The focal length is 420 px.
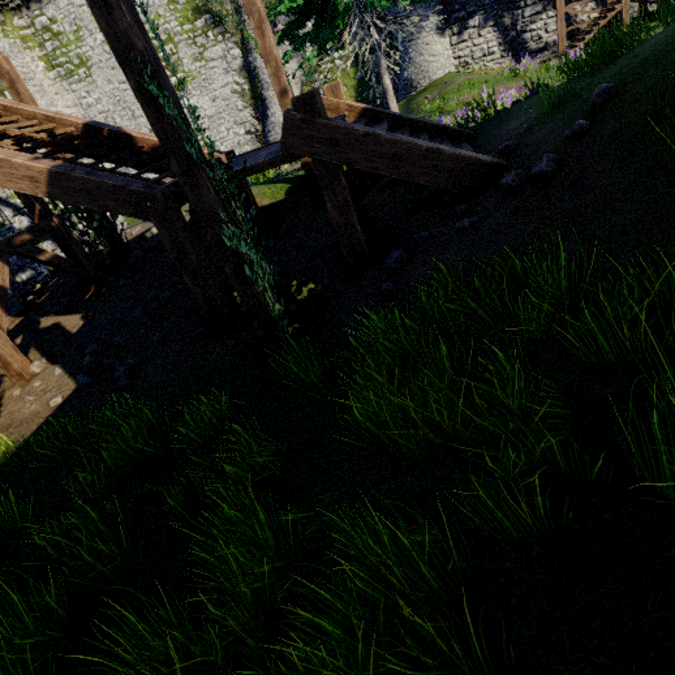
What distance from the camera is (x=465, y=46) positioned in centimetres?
2403

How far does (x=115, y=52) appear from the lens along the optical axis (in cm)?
430

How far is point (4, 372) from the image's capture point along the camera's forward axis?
894cm

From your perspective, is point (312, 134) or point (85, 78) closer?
point (312, 134)

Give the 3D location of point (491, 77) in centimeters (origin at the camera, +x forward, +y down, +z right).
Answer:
(1921, -1208, 723)

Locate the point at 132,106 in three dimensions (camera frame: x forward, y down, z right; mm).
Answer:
(30805, -16830, -14868)

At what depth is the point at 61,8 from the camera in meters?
28.0

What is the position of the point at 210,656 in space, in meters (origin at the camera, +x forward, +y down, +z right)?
(2.76, 2.09, -0.83)

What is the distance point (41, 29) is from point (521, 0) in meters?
30.9

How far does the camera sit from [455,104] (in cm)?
1448

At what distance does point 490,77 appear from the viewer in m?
19.3

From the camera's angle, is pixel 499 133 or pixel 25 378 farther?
pixel 25 378

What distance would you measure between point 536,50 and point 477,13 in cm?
390

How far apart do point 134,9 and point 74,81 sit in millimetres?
34427

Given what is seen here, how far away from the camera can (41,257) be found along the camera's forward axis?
9.96 m

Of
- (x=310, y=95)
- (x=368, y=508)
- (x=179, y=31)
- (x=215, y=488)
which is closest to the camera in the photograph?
(x=368, y=508)

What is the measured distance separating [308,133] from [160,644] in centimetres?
578

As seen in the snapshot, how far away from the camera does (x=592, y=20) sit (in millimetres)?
21263

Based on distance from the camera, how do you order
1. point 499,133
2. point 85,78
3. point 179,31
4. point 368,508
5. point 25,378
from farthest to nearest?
point 85,78 → point 179,31 → point 25,378 → point 499,133 → point 368,508

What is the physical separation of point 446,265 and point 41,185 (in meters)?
6.37

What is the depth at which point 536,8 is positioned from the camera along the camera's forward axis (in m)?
22.4

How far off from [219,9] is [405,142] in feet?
94.8

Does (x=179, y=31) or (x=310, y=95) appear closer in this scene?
(x=310, y=95)
